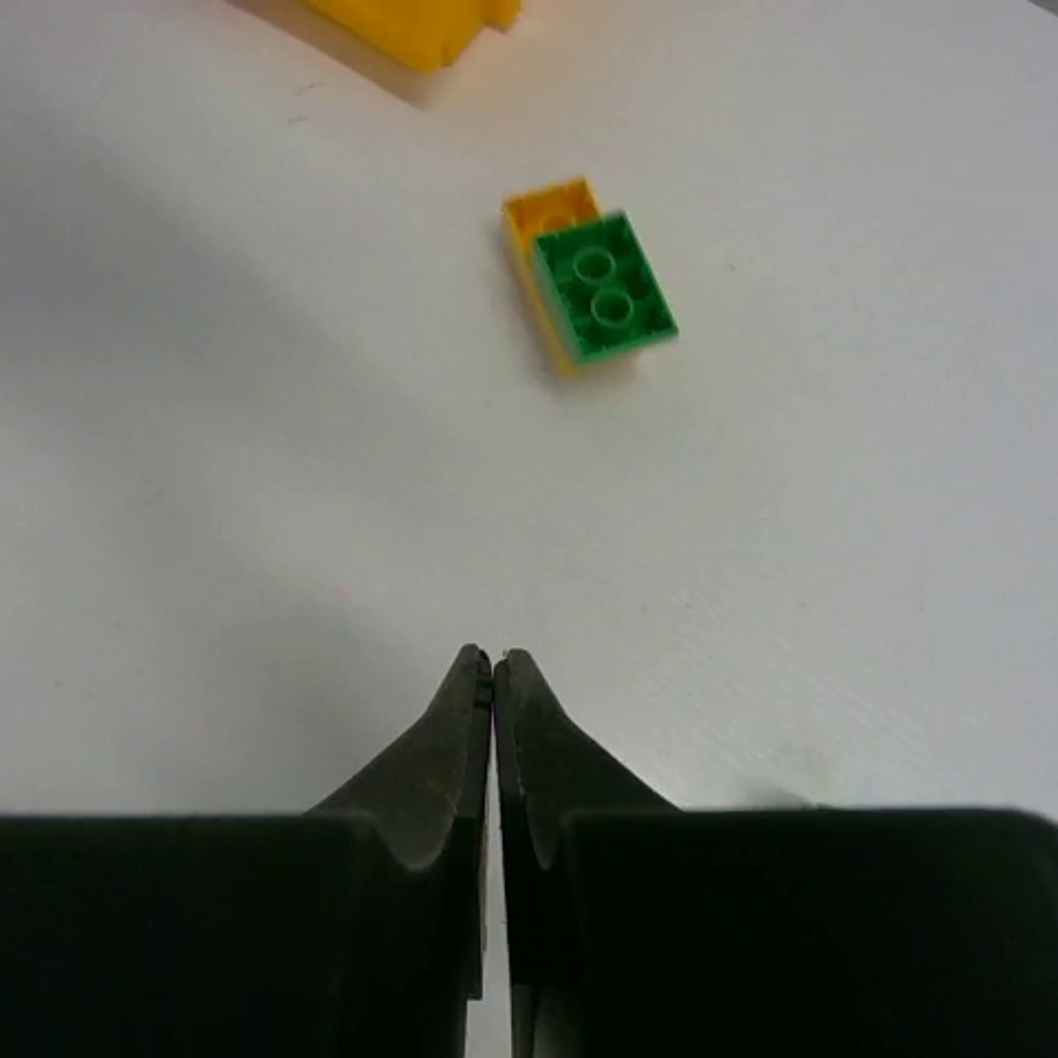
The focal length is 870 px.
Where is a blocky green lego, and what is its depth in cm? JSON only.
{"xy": [609, 309], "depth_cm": 29.9}
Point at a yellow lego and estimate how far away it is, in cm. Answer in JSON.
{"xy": [422, 34], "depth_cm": 31.0}
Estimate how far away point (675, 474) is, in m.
0.296
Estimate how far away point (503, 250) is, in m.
0.322
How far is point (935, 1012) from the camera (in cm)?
2.9
